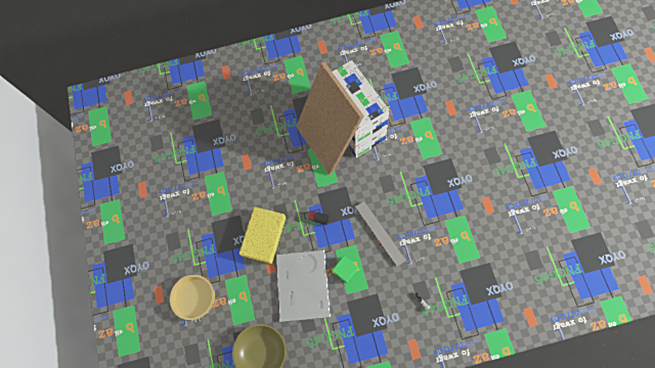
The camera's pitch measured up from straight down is 19 deg.
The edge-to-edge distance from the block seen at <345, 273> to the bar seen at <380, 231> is 6.3 centimetres.
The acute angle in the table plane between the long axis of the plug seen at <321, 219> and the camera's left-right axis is 17 deg.
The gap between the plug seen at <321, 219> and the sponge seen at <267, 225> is 4.6 centimetres.
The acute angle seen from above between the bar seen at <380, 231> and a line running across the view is 57 deg.
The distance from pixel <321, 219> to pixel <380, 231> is 11.7 centimetres.
